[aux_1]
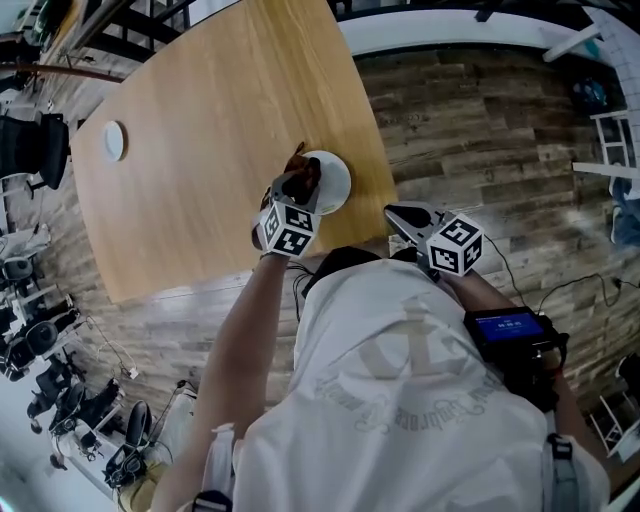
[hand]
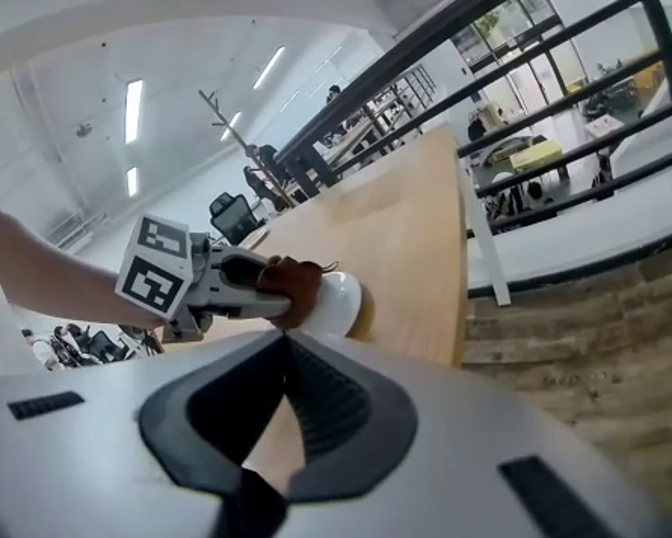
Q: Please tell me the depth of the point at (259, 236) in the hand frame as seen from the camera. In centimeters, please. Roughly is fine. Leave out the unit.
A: 97
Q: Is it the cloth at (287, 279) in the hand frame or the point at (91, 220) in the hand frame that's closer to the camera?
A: cloth at (287, 279) in the hand frame
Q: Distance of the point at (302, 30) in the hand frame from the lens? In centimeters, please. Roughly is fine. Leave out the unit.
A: 322
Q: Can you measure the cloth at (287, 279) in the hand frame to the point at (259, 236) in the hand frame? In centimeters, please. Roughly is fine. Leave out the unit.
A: 77
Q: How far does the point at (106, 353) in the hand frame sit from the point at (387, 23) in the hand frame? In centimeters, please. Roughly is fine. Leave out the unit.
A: 859
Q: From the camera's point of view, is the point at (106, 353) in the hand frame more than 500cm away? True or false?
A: False.
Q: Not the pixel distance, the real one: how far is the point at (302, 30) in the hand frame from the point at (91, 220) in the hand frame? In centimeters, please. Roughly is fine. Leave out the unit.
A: 608
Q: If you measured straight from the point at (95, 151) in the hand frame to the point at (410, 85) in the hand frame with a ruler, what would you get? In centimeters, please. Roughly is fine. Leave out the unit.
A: 553
